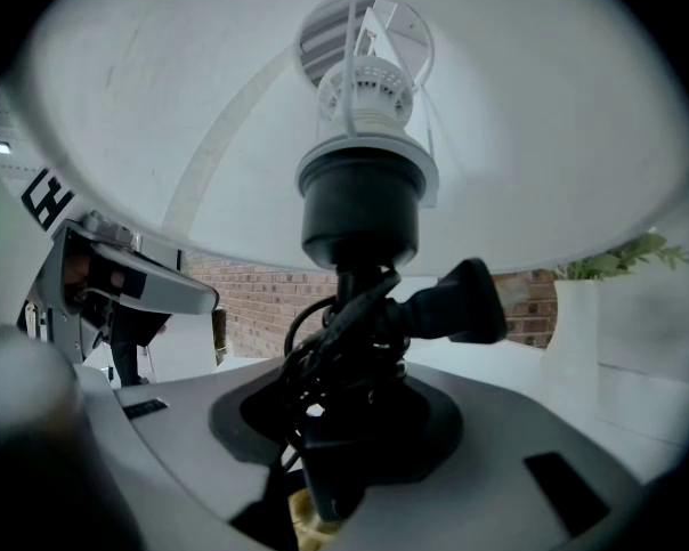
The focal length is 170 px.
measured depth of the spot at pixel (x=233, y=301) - 111 cm.
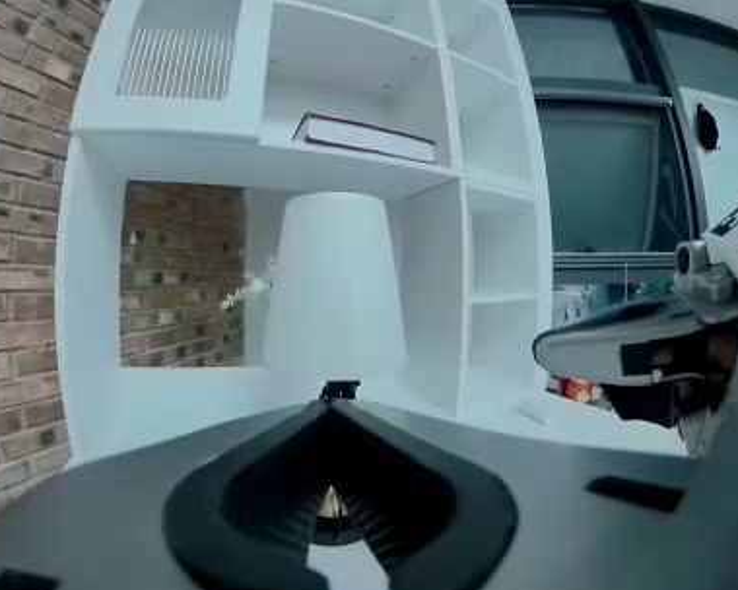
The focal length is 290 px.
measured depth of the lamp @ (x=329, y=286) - 25 cm.
